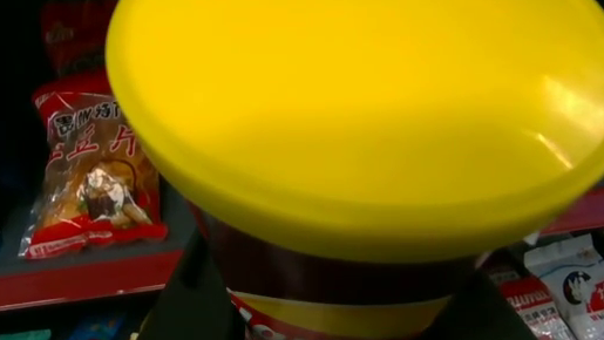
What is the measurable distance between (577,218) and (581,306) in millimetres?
419

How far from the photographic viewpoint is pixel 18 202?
1.786 feet

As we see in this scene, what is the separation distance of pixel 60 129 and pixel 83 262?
7.71 inches

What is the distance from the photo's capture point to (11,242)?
47.5cm

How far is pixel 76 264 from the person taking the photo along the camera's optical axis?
420 millimetres

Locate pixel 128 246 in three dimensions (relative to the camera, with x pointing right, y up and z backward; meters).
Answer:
(-0.199, -0.089, -0.425)

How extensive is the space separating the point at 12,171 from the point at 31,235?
0.694 feet

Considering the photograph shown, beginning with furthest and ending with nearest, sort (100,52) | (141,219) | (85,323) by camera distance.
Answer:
(85,323), (100,52), (141,219)

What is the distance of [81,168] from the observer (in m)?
0.458

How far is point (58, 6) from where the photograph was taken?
22.18 inches

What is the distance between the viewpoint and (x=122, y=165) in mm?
447

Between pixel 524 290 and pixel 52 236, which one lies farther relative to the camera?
pixel 524 290

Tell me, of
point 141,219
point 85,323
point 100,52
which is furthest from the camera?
point 85,323

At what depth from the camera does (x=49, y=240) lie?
43.7 cm

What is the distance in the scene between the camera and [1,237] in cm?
48.4

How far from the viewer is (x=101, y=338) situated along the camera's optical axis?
2.639 ft

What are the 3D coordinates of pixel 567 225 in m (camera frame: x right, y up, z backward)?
(0.259, -0.055, -0.377)

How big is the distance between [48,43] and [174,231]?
15.12 inches

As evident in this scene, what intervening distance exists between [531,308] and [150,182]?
0.671m

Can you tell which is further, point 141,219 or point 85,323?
point 85,323

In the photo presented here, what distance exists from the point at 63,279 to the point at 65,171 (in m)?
0.135

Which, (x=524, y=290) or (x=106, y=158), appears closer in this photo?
(x=106, y=158)

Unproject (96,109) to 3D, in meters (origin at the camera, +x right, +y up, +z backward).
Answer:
(-0.273, 0.080, -0.500)
